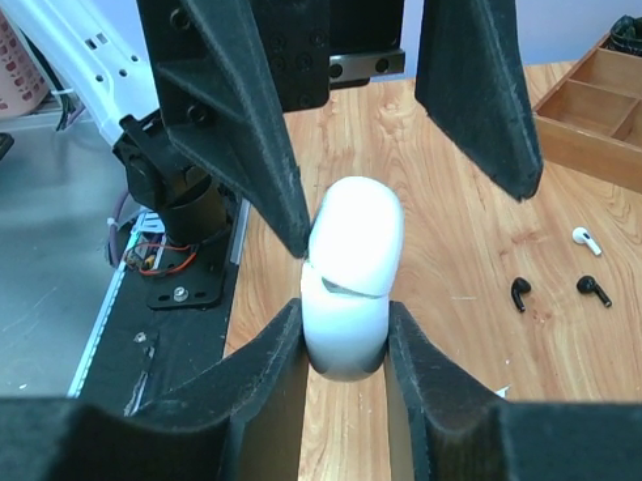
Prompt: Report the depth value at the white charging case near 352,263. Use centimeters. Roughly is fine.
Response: About 11 cm.

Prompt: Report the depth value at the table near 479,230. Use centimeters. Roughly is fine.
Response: About 50 cm.

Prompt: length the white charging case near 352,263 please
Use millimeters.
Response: About 49 mm.

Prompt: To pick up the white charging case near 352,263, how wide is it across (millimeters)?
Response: About 21 mm.

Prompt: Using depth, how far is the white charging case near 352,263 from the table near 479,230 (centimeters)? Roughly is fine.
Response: About 41 cm.

